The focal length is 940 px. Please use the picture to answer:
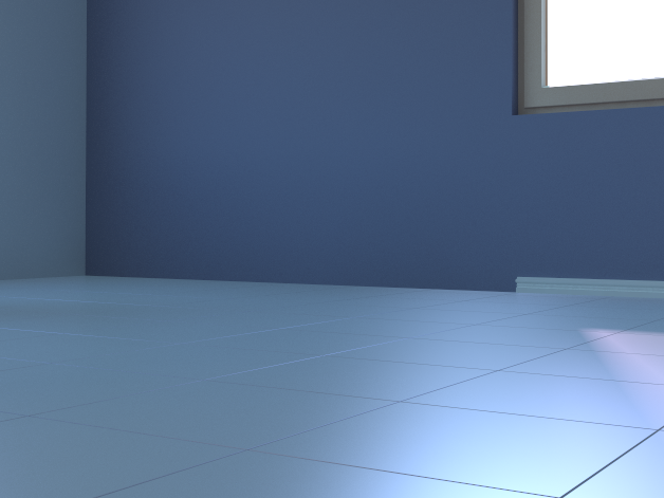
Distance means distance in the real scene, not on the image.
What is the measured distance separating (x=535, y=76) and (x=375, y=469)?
9.66ft

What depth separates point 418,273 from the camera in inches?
157

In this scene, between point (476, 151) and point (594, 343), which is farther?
point (476, 151)

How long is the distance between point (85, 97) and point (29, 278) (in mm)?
1014

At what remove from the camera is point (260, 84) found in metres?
4.45

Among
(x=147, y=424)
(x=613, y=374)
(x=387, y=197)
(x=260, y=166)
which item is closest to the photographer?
(x=147, y=424)

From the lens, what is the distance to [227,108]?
457cm

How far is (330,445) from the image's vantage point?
1135 mm

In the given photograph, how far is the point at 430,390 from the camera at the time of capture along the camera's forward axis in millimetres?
1501

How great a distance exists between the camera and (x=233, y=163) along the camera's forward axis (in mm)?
4555

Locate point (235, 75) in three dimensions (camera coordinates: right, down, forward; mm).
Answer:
(-464, -836, 4537)

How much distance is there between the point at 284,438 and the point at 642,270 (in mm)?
2566

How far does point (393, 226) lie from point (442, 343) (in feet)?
6.44

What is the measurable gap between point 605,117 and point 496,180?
51 centimetres

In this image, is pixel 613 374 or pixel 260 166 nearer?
pixel 613 374

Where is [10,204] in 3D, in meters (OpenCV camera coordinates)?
(-1.58, -0.22, 4.76)

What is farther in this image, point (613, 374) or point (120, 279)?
point (120, 279)

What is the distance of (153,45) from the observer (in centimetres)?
484

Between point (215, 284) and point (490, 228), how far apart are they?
1.29 meters

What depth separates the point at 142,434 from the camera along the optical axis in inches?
47.9

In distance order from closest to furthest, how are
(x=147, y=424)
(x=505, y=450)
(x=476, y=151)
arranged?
1. (x=505, y=450)
2. (x=147, y=424)
3. (x=476, y=151)

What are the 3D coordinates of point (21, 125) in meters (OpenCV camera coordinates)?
(-1.55, -0.62, 4.80)

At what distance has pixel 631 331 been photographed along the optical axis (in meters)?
2.31
